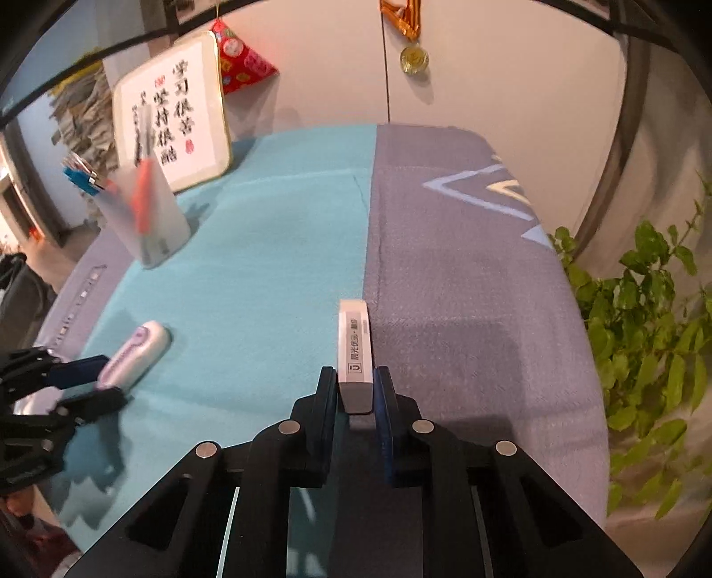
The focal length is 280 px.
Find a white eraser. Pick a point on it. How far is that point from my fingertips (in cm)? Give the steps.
Where the fingertips would meet: pixel (356, 379), depth: about 12.9 cm
White eraser: pixel (354, 326), depth: about 14.5 cm
Forward = object depth - fingertip depth = 14.5 - 12.9 = 1.6 cm
Right of the fingertips: about -0.1 cm
Down from the fingertips: about -2.5 cm
Distance = sqrt(forward^2 + right^2 + down^2) = sqrt(1.6^2 + (-0.1)^2 + (-2.5)^2) = 3.0 cm
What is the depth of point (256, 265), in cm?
19.3
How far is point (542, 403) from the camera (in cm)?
11.1
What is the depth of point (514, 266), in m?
0.17
